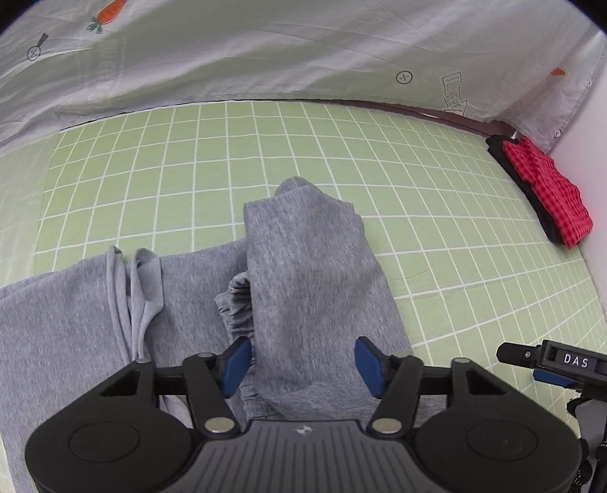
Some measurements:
* **camera range to the point at <217, 50> (millimetres):** 300
* **closer one (the point at <476, 254>, the point at <465, 137>):** point at <476, 254>
* **closer one (the point at <418, 346>, the point at <441, 481>):** point at <441, 481>
* **larger camera distance the point at <223, 362> or the point at <455, 226>:** point at <455, 226>
* **direct distance the point at <455, 226>–the point at <441, 481> (millimetres):** 358
